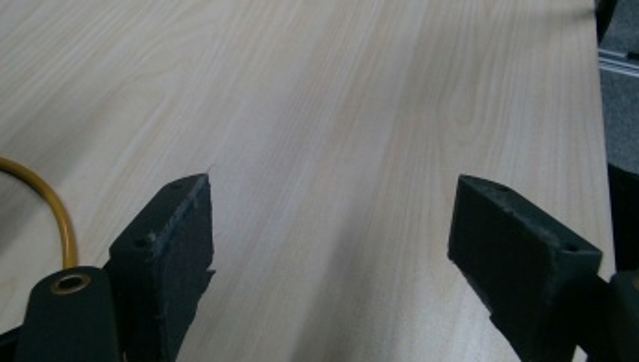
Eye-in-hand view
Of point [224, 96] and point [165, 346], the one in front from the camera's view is point [165, 346].
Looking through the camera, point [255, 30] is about 25.2 cm away.
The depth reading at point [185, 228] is 8.2 cm.
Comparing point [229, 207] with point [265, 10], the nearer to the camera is point [229, 207].
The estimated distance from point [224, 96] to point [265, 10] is 8.1 cm.
